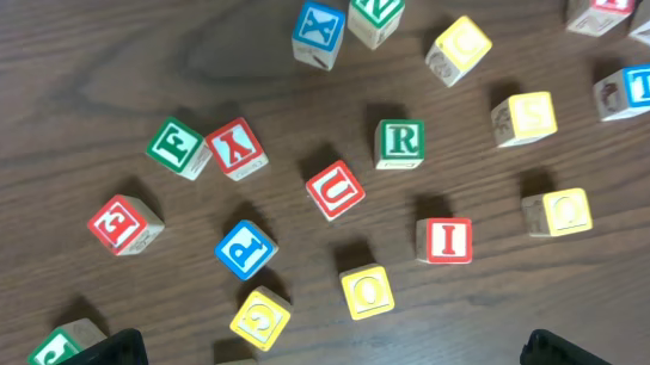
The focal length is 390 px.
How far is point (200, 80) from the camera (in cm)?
29.4
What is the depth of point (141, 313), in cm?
28.2
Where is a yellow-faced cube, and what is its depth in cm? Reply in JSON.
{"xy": [365, 280], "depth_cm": 25.7}
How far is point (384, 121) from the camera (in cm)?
26.5
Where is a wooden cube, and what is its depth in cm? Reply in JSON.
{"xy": [126, 224], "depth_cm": 25.6}
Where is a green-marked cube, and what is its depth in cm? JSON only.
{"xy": [402, 135], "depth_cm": 26.5}
